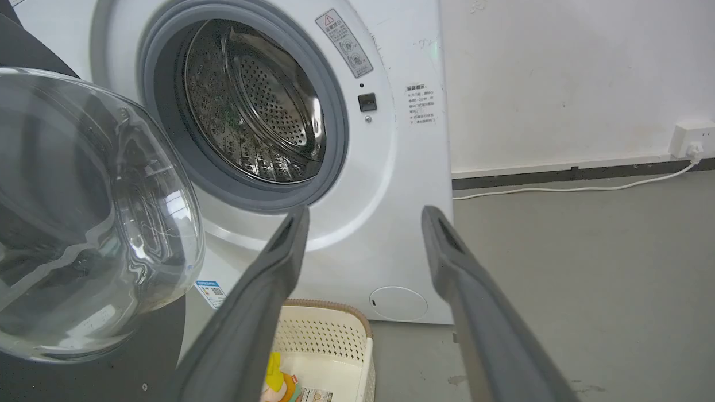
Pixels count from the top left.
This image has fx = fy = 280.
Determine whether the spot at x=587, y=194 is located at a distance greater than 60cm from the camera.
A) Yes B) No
A
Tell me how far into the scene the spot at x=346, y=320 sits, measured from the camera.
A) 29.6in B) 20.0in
B
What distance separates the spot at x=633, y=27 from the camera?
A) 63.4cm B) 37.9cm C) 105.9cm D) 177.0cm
A
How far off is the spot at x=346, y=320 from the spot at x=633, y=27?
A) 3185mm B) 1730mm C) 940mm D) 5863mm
C
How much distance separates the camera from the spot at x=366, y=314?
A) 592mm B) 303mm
A
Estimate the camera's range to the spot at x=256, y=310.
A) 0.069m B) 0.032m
A
